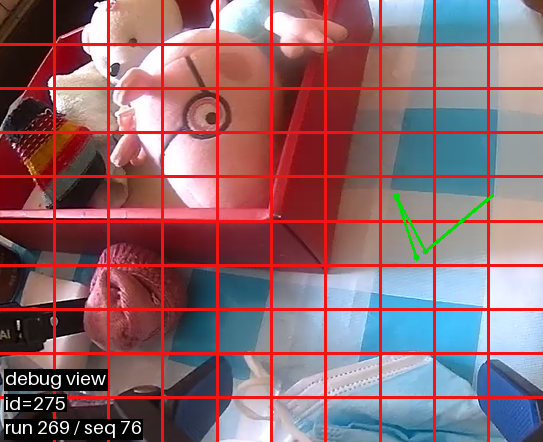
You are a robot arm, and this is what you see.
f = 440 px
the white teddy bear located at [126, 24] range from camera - 10.9 inches
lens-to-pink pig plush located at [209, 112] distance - 7.3 inches
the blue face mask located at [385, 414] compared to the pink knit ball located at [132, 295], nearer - The blue face mask
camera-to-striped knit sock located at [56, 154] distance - 10.6 inches
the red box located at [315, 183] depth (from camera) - 8.0 inches
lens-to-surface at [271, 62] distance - 8.2 inches
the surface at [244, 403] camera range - 8.4 inches
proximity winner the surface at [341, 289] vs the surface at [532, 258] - The surface at [532, 258]
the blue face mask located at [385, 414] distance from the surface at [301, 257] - 3.3 inches
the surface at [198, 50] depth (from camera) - 7.5 inches
